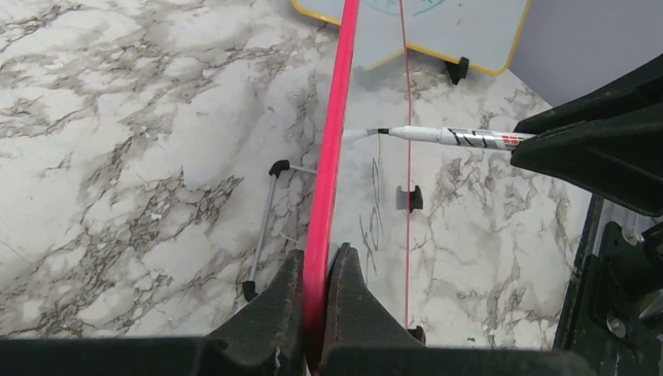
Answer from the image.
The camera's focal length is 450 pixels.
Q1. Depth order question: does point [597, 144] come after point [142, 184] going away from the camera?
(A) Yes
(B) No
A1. B

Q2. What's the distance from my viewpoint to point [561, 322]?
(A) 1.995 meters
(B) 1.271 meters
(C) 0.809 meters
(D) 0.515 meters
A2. D

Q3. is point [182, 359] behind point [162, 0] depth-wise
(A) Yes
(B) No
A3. B

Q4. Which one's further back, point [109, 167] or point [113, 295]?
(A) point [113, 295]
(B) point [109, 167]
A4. B

